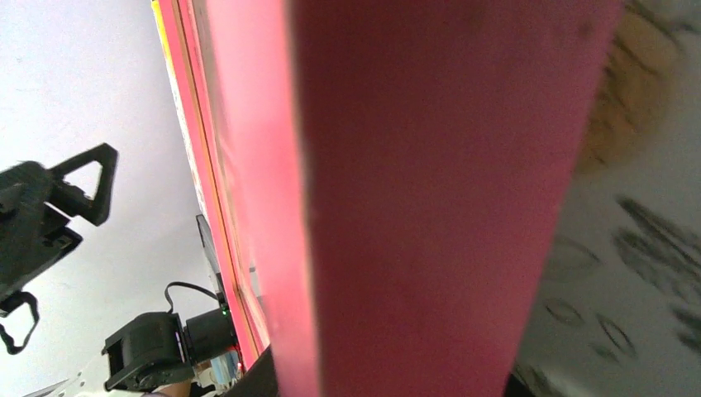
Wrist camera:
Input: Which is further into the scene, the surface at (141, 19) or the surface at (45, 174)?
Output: The surface at (141, 19).
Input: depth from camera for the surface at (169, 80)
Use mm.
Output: About 616 mm.
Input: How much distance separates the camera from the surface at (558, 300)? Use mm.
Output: About 66 mm.
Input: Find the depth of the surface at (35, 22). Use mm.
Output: About 508 mm.
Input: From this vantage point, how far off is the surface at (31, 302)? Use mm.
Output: About 317 mm.
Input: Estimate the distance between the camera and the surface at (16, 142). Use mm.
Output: About 540 mm.
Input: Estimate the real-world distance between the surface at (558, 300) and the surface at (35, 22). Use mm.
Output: About 719 mm.
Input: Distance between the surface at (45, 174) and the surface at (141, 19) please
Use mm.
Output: About 458 mm.
